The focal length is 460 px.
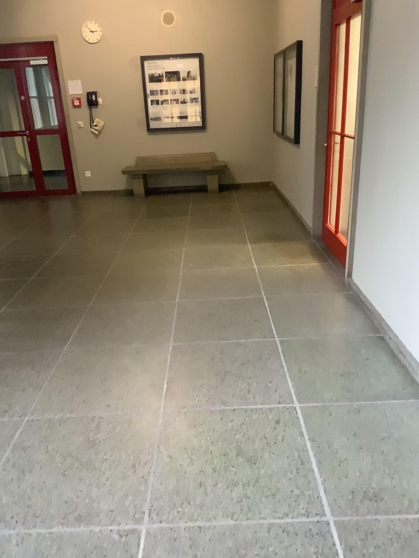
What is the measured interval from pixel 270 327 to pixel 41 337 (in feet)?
5.13

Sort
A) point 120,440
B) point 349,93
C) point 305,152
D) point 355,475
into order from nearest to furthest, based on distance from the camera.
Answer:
point 355,475
point 120,440
point 349,93
point 305,152

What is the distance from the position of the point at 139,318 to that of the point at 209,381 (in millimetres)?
971

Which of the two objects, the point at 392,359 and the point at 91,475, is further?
the point at 392,359

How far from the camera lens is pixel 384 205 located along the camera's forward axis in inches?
114

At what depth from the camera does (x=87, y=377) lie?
268cm

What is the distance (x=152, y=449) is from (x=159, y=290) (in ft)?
6.13

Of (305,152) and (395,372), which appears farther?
(305,152)

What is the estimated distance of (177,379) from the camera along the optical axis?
2619mm

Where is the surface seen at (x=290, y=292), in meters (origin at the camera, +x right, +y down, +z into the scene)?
(0.65, 0.15, 3.67)

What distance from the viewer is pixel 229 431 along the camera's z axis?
2178 millimetres

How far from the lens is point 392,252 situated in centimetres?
278

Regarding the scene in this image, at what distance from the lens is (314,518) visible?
5.61 feet

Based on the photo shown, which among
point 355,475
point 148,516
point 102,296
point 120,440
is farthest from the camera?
point 102,296

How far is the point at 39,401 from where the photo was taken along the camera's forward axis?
2.49 meters

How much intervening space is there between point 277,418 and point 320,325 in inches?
41.0

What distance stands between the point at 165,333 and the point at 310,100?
9.68ft

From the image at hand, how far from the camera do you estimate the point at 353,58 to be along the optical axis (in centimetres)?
317

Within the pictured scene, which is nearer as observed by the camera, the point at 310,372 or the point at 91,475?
the point at 91,475

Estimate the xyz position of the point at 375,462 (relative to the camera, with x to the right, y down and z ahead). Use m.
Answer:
(0.70, 0.80, 1.95)

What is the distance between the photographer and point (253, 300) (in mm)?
3561

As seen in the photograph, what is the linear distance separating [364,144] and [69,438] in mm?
2527

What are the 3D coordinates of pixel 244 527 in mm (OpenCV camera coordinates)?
(131, 934, 1695)
